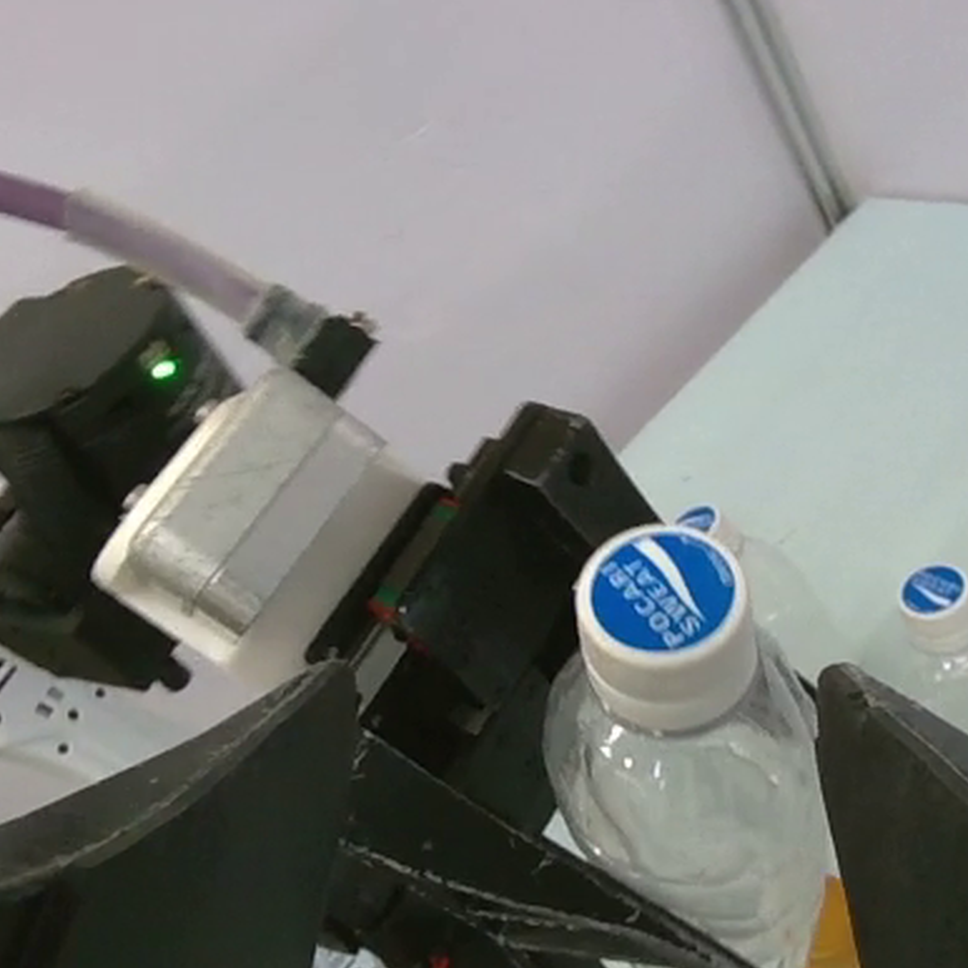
Prompt: Can you tell me if the cap at <660, 598> is narrow enough for a gripper that opens to 70 mm? Write 1 for yes and 0 for no.
Response: 1

Prompt: left or right: which way must the cap at <660, 598> shift to be centred horizontally in the frame?
Response: left

